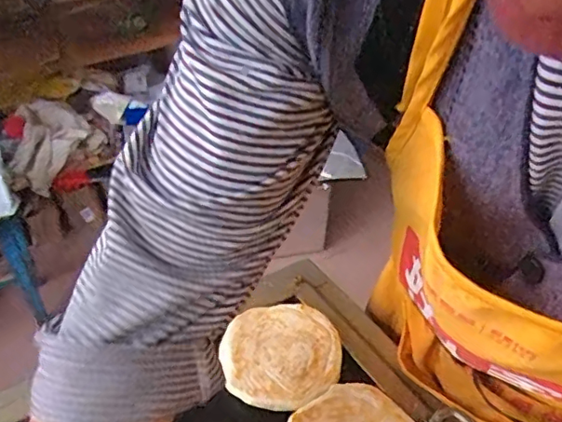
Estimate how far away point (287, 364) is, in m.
0.556
